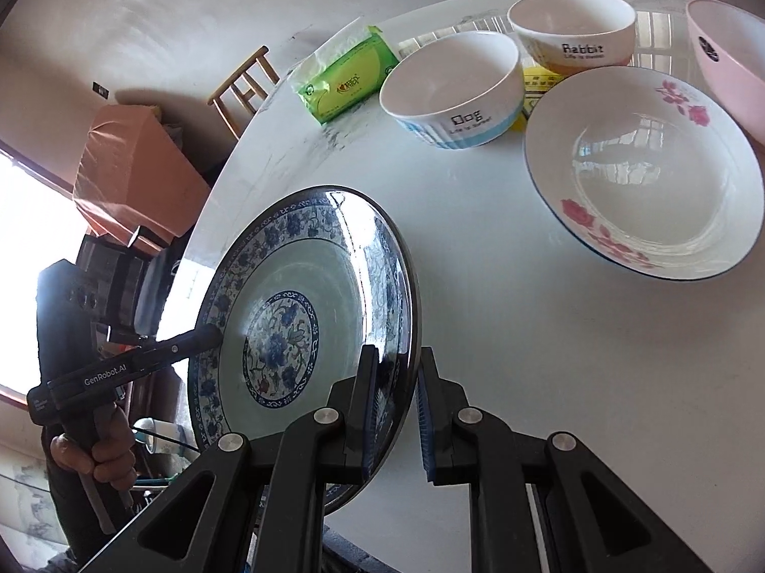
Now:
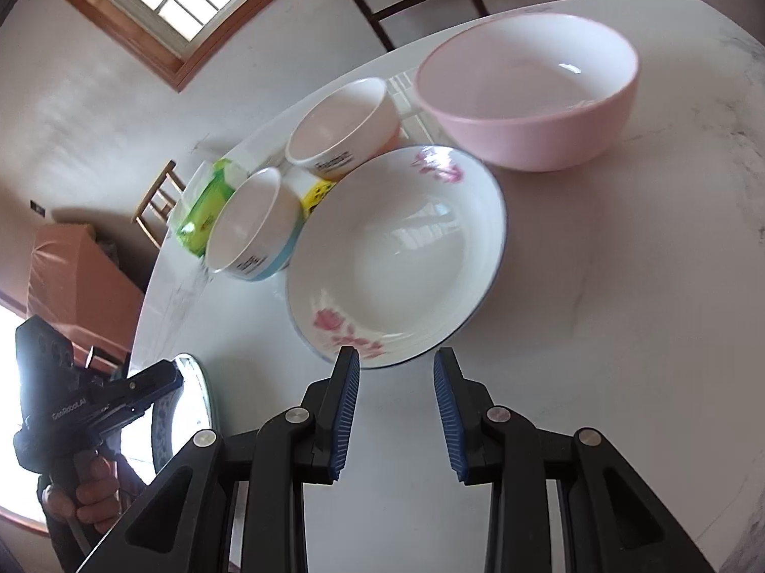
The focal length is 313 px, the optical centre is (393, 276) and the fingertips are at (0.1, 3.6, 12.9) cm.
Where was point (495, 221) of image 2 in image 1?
[749, 180]
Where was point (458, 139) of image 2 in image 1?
[718, 87]
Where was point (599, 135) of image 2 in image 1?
out of view
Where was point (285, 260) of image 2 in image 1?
[496, 135]
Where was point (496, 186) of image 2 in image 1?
[750, 147]
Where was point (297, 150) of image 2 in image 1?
[521, 23]
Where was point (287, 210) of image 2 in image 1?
[517, 79]
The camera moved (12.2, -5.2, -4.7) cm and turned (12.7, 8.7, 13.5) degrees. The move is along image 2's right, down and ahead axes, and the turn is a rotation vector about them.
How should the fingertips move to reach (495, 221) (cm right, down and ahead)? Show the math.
Match in image 1: (749, 180)
Lens distortion: too large to triangulate
Depth ≈ 17.6 cm
Right of the camera ≈ 6.0 cm
Down from the camera ≈ -3.2 cm
From the fingertips = (right, down, depth) − fingertips = (6.0, -3.2, 17.6) − (0.1, 3.6, 12.9) = (5.9, -6.8, 4.7) cm
Between the fingers? no
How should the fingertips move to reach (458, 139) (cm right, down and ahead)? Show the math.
Match in image 1: (718, 87)
Lens distortion: too large to triangulate
Depth ≈ 17.3 cm
Right of the camera ≈ 3.9 cm
Down from the camera ≈ -8.3 cm
From the fingertips = (right, down, depth) − fingertips = (3.9, -8.3, 17.3) − (0.1, 3.6, 12.9) = (3.8, -11.9, 4.4) cm
Between the fingers? no
